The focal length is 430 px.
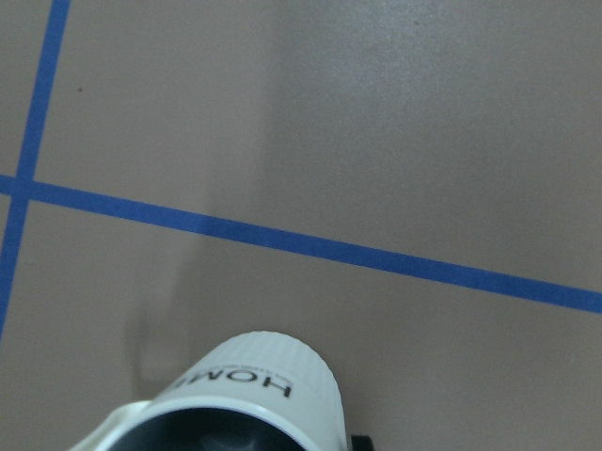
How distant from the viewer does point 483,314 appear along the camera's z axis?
0.710 ft

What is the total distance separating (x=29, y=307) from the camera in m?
0.229

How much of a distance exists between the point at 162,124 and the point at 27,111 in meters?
0.074

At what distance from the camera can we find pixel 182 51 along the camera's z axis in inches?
8.93

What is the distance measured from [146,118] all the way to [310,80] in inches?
3.47

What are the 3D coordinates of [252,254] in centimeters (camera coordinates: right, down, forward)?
(-2.5, 1.5, 22.3)

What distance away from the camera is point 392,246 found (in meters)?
0.219

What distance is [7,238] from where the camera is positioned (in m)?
0.230

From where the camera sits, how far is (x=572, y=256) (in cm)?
21.4

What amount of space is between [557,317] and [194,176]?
196mm

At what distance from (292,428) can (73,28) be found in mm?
226

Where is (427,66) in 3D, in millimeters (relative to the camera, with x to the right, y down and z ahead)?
(63, -80, 220)

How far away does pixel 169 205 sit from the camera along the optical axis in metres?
0.226

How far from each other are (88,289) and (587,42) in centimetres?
28.3

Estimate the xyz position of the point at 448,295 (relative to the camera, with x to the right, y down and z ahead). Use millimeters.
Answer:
(73, 36, 218)

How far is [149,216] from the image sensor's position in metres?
0.226

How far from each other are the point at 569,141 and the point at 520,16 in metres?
0.067

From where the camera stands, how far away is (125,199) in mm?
227
